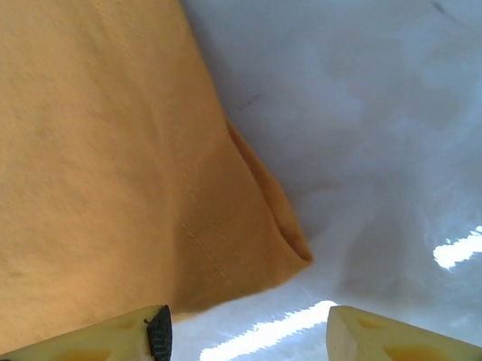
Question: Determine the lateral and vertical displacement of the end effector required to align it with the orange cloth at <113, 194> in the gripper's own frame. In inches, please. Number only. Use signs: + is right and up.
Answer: [-1.7, 0.9]

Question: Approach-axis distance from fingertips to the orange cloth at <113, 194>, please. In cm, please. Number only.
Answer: 3.3

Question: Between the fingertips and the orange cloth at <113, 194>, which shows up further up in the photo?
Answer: the orange cloth at <113, 194>

